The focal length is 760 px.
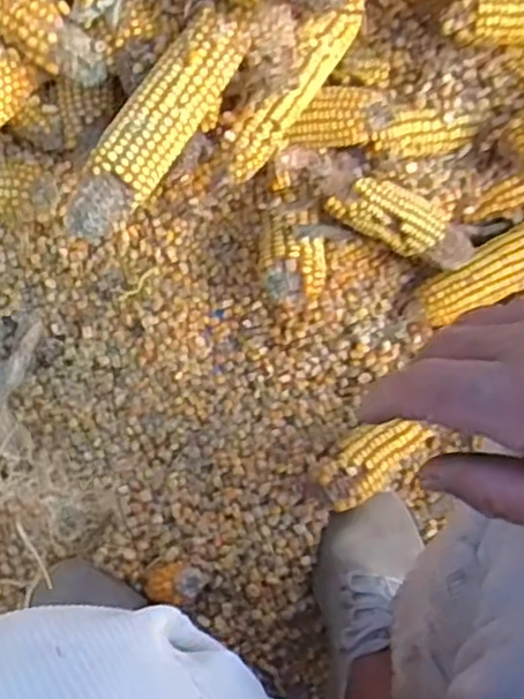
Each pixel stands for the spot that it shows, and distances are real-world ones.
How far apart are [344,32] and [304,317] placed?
0.233 metres

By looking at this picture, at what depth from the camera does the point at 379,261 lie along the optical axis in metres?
0.718

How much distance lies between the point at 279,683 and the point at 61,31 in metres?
0.540

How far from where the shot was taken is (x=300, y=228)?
25.22 inches

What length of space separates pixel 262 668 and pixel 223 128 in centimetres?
43.6

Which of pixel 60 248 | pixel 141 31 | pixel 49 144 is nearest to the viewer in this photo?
pixel 141 31

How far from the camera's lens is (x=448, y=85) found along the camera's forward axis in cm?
68.0

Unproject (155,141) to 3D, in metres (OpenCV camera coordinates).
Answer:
(-0.075, -0.144, 0.525)

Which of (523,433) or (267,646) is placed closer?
(523,433)

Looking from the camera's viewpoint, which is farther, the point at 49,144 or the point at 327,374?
the point at 327,374

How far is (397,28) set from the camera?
68.4 cm

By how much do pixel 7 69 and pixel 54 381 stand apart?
266 mm

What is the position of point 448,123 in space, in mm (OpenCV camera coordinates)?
(158, -194, 687)

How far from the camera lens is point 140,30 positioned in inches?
21.73

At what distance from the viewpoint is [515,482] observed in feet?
0.848

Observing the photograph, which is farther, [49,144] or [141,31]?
[49,144]

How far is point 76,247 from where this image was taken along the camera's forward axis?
2.220ft

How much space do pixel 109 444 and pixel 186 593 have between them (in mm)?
148

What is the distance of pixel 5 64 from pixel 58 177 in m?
0.107

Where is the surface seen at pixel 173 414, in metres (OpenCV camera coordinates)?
(-0.081, 0.059, 0.680)

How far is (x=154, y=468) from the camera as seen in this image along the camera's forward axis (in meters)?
0.657

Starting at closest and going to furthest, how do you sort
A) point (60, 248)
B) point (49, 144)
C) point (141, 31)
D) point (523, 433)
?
point (523, 433) < point (141, 31) < point (49, 144) < point (60, 248)

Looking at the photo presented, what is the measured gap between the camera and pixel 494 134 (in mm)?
686
